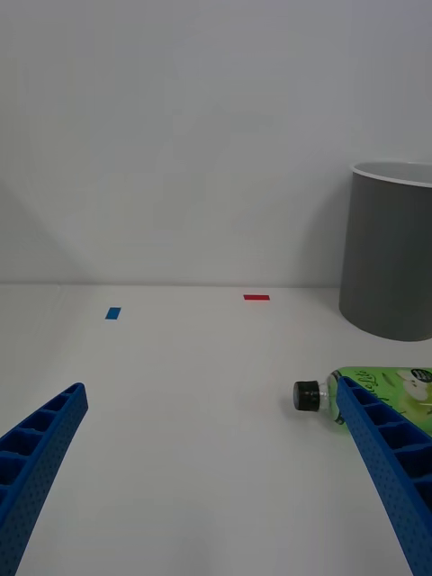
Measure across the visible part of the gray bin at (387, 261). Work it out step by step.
Actual span ~ 27.8 cm
Opposite edges: (385, 162), (385, 337)
Span in pixels = 337 - 162 = 175 px
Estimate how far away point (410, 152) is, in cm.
56.2
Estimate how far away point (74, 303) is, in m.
0.591
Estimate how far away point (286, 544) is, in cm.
26.9
